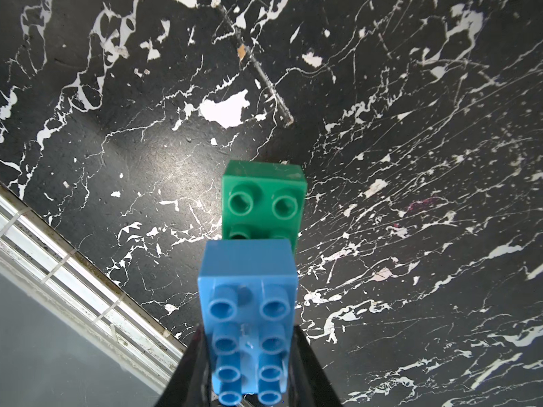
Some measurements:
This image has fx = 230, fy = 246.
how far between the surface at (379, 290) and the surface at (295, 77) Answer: 21.8 cm
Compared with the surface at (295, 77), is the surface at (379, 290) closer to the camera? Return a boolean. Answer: false
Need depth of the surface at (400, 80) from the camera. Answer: 18.0 cm
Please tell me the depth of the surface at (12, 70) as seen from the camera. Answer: 16.8 cm
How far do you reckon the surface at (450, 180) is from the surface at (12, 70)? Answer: 37.5 cm
